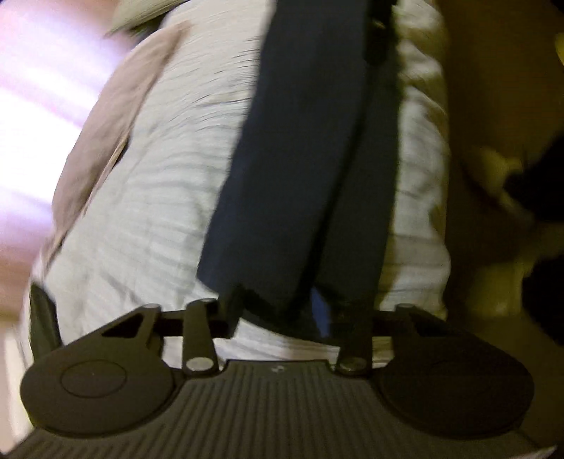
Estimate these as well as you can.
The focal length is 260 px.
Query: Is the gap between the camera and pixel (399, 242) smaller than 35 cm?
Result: Yes.
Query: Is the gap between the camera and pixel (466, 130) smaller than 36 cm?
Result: No.
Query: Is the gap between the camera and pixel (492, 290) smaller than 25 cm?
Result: No.
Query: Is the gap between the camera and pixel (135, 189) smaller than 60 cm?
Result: Yes.
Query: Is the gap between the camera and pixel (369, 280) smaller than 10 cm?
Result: No.
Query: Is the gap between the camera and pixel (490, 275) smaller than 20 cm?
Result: No.
